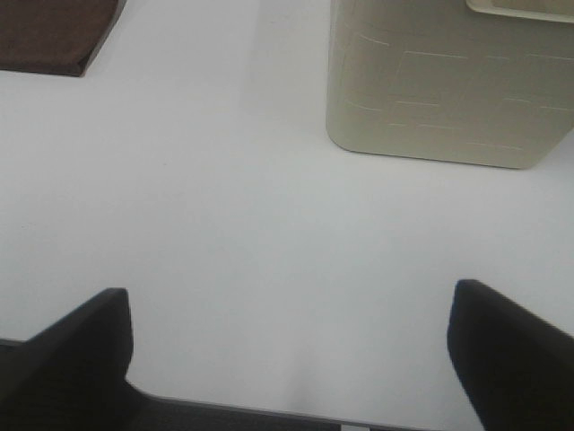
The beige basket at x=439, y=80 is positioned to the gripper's right.
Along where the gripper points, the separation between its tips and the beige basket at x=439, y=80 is 24.2 cm.
